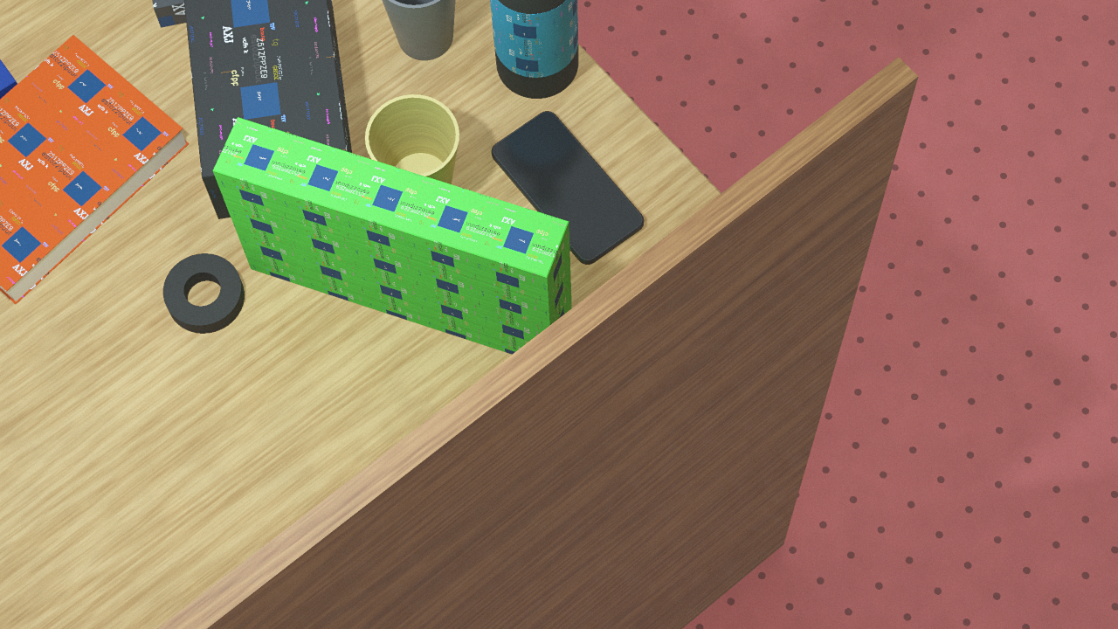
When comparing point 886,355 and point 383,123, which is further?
point 886,355

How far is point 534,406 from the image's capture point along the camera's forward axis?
140.1cm

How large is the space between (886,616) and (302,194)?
42.87 inches

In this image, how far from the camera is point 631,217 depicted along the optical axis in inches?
72.56

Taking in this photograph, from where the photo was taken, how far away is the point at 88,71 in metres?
1.885

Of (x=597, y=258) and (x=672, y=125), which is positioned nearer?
(x=597, y=258)

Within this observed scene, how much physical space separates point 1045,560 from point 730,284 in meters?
1.117

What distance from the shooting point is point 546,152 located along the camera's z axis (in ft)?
6.134

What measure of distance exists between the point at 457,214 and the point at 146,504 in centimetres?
37.9

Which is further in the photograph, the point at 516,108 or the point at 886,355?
the point at 886,355

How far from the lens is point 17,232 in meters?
1.824

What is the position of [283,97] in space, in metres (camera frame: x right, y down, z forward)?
(-0.239, -0.189, 1.809)

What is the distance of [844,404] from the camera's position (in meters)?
2.550

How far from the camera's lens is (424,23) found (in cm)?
184.0

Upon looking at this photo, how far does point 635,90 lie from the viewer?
107.14 inches

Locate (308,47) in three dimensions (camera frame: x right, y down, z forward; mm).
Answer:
(-220, -234, 1827)

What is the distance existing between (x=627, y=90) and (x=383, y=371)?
101.2 cm

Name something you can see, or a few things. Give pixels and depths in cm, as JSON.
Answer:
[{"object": "book", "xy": [72, 159], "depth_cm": 185.1}, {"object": "cup", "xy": [415, 136], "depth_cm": 185.5}]
